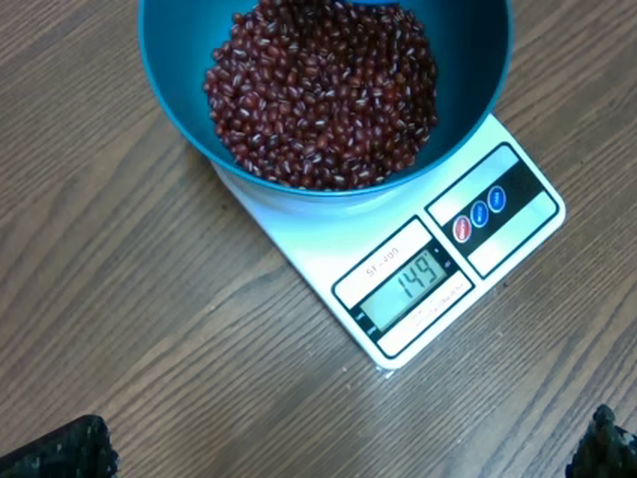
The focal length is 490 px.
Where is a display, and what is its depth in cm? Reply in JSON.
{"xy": [406, 287], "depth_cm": 28.5}
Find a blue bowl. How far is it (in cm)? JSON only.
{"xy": [182, 24], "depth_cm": 24.1}
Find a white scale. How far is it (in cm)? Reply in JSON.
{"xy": [400, 254], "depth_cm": 28.5}
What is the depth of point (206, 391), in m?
0.29
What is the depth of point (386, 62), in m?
0.27
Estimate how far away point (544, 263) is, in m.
0.31
